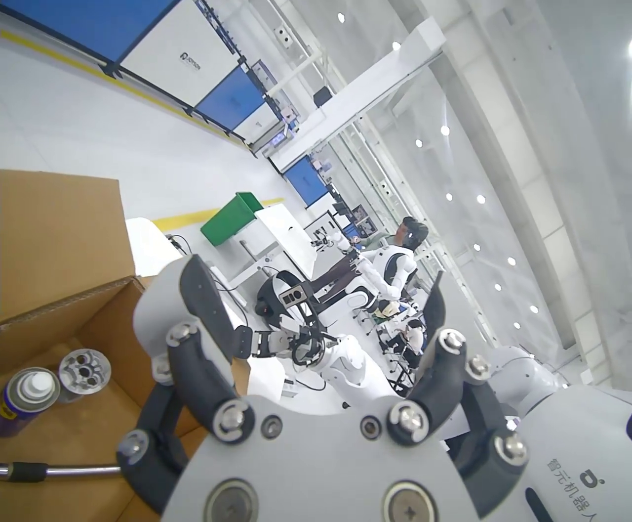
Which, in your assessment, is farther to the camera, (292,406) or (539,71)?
(539,71)

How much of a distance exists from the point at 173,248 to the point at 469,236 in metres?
6.53

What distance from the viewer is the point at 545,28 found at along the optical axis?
2.69 m

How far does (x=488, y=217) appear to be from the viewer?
511.8 centimetres

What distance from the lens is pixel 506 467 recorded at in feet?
0.18

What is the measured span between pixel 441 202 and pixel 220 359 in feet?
21.46

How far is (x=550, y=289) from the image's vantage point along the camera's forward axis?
488.2 cm

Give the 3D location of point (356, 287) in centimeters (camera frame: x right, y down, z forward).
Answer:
(30.0, 23.3, 206.9)

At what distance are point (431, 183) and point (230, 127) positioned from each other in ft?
15.05

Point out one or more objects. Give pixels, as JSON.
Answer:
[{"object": "rod", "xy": [63, 471]}, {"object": "spray can", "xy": [27, 390]}]

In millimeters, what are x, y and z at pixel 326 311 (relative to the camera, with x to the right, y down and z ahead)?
(38, 445, 2067)

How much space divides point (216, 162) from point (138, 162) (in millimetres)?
1455

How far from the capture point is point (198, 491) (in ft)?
0.15

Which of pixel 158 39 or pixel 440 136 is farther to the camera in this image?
pixel 440 136

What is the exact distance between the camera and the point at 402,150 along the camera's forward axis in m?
5.61

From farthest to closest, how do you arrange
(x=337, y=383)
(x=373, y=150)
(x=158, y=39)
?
1. (x=373, y=150)
2. (x=158, y=39)
3. (x=337, y=383)

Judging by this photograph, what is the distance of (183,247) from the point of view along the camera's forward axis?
166.0 cm

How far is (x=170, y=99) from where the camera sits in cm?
296.1
